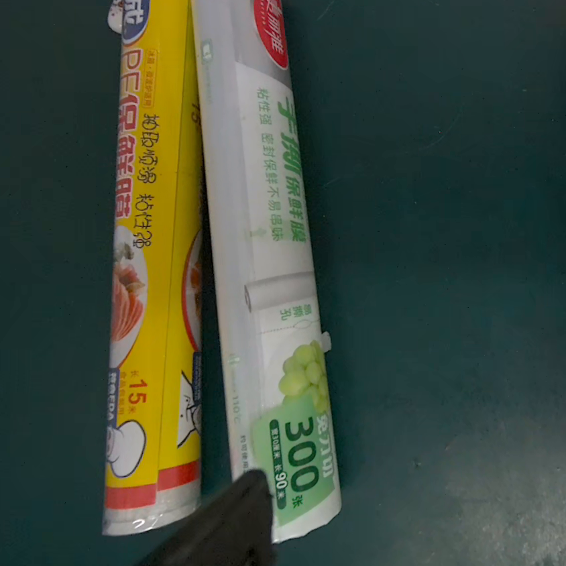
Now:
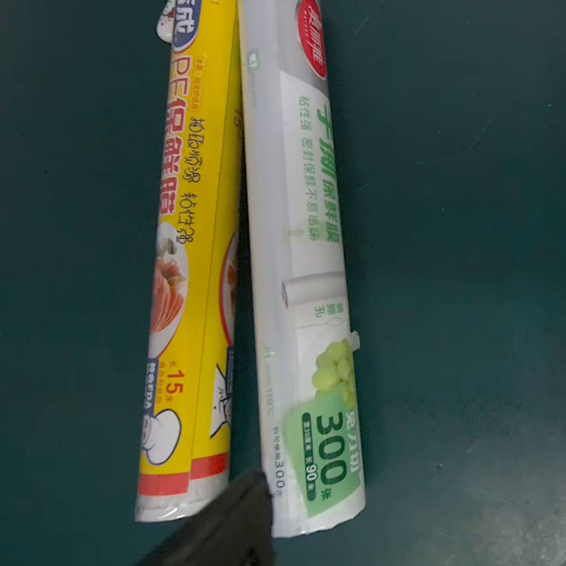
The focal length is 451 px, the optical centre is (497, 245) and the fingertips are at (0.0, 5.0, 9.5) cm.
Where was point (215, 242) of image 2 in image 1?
[175, 245]
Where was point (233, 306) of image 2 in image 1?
[198, 310]
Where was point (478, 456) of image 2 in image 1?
[457, 453]
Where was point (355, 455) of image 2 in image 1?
[327, 460]
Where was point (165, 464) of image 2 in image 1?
[131, 476]
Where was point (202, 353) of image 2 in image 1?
[166, 361]
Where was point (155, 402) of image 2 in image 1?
[117, 413]
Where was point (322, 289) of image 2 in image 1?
[288, 291]
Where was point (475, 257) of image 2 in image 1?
[449, 251]
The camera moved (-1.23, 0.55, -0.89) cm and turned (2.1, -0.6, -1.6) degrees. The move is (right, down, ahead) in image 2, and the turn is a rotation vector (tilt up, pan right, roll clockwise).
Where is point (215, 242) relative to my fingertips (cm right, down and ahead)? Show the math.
Same point in image 1: (175, 245)
Lens distortion: small
With the camera's turn undone = (175, 245) rotated by (-2.1, 0.6, 1.6) degrees = (182, 253)
Shift in x = 182 - 215 = -33 px
Pixels from centre = 182 - 497 = -315 px
Depth = (focal length * move right - pixels from centre * move ahead) / shift = (451 * (-1.23) - (-315) * (-0.89)) / (-33) = (-554.73 - 280.35) / (-33) = -835.08 / (-33) = 25.3 cm
Right of the camera = (x - centre x) * depth / focal length = (215 - 497) * 25.3 / 451 = -15.8 cm
Down from the camera = (y - centre y) * depth / focal length = (242 - 245) * 25.3 / 451 = -0.2 cm
Offset = (right, down, depth) - fingertips = (-15.8, -0.2, 25.3) - (0.0, 5.0, 9.5) = (-15.8, -5.2, 15.8) cm
If I closed now, would that point be between the fingertips? no
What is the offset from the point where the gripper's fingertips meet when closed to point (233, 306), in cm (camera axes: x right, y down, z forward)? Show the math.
Same point in image 1: (198, 310)
Lens distortion: small
With the camera's turn undone = (198, 310) rotated by (-2.1, 0.6, 1.6) degrees = (201, 318)
Shift in x = 201 - 233 = -32 px
Pixels from centre = 201 - 497 = -296 px
Depth = (focal length * move right - pixels from centre * move ahead) / shift = (451 * (-1.23) - (-296) * (-0.89)) / (-32) = (-554.73 - 263.44) / (-32) = -818.17 / (-32) = 25.6 cm
Right of the camera ~ -15.0 cm
Down from the camera ~ 3.3 cm
Offset = (right, down, depth) - fingertips = (-15.0, 3.3, 25.6) - (0.0, 5.0, 9.5) = (-15.0, -1.7, 16.1) cm
If I closed now, would that point be between the fingertips? no
